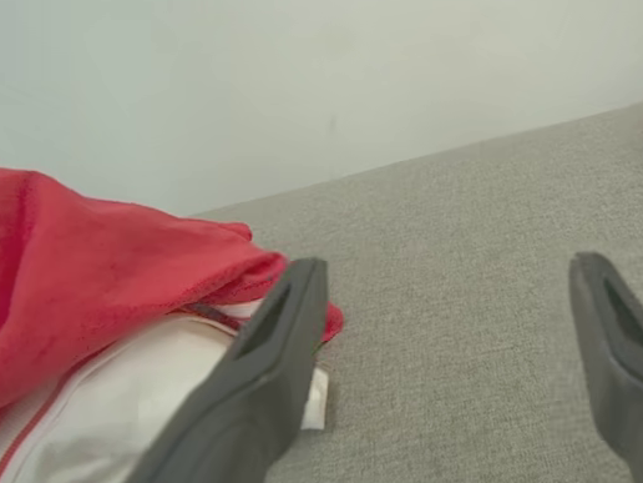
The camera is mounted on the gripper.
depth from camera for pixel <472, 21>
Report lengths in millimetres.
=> 566 millimetres
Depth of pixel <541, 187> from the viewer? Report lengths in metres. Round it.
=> 0.34 metres
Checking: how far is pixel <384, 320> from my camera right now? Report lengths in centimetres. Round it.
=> 28 centimetres
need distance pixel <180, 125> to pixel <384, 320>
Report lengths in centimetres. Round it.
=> 44 centimetres
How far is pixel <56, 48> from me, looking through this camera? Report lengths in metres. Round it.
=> 0.65 metres
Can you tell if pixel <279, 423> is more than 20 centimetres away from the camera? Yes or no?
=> no
